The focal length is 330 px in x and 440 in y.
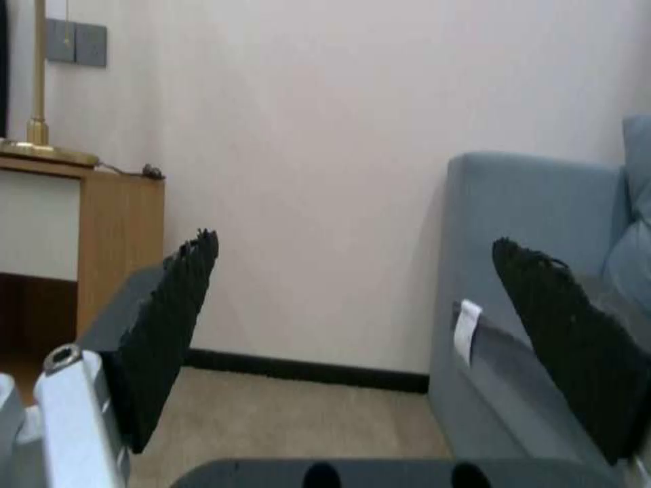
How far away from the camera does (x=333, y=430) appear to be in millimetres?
853

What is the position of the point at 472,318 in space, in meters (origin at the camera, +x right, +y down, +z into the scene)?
(0.313, 0.115, 0.702)

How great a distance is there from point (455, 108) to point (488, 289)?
43.4 cm

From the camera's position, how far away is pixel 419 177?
1.028 meters

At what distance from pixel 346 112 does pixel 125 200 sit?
2.063ft

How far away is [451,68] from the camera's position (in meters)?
1.012

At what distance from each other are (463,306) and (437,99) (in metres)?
0.519

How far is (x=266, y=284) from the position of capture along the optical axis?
3.406 ft

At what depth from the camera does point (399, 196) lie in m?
1.031

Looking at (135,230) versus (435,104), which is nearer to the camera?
(135,230)

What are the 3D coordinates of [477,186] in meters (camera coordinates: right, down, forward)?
(0.406, -0.120, 0.885)

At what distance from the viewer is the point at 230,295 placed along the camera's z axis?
1.036m

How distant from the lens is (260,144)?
1.020 meters

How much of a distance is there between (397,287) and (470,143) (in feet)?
1.328

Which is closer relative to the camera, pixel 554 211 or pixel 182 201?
pixel 554 211

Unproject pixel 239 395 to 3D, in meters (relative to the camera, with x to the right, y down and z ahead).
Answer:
(-0.245, 0.316, 0.931)

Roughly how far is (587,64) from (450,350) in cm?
80.4

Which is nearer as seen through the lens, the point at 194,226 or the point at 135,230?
the point at 135,230

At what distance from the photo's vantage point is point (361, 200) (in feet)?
3.384

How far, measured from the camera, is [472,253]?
874 mm

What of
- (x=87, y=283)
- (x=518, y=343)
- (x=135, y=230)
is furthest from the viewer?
(x=135, y=230)

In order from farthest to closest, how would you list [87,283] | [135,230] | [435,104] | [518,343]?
[435,104]
[135,230]
[87,283]
[518,343]

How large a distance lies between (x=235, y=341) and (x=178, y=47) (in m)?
0.701
